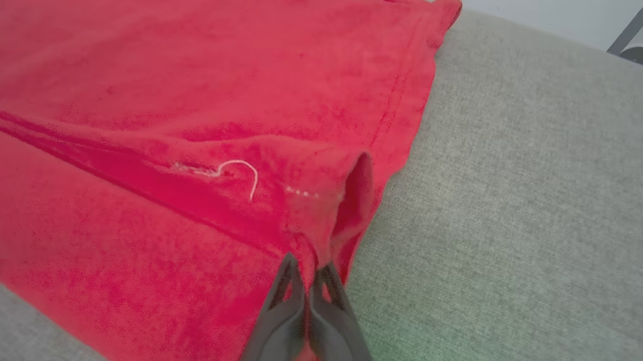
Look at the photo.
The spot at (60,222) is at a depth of 11.8 centimetres.
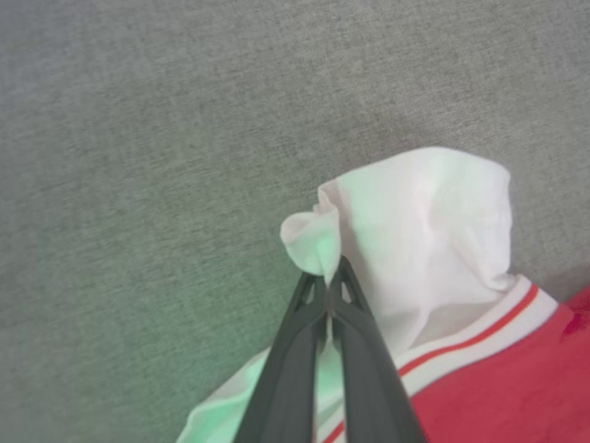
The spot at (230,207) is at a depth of 13.4 centimetres.
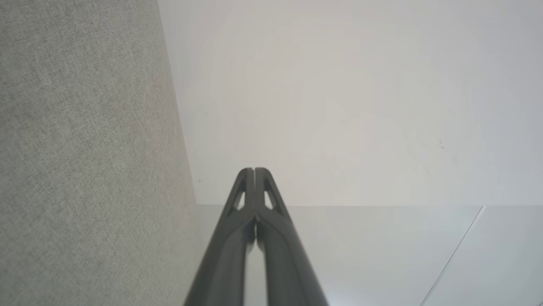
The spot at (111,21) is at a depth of 20.9 centimetres.
